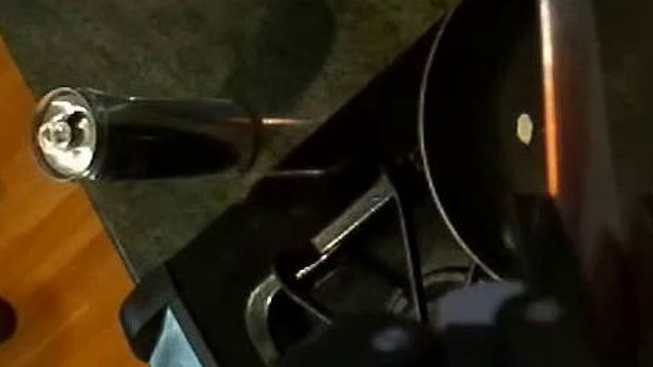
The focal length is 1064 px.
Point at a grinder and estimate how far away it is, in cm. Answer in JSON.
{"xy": [160, 136], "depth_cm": 66.5}
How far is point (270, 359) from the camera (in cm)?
72.6
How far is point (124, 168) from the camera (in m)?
0.65
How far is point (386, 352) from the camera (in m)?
0.12
